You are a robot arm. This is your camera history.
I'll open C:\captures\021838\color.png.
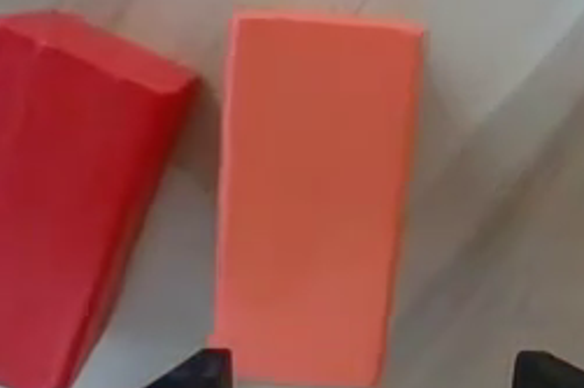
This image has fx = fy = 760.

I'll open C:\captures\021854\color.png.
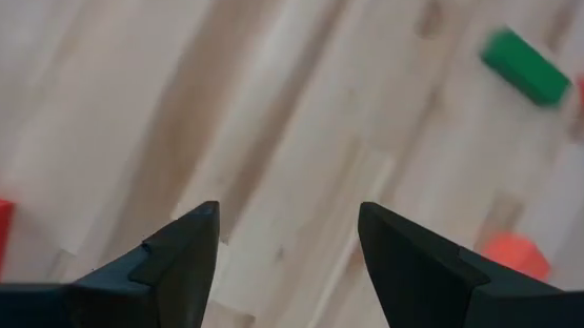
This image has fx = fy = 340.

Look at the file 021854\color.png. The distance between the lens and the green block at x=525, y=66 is 26 cm.
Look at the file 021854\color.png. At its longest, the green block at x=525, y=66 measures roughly 8 cm.
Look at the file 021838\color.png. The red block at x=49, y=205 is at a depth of 11 cm.
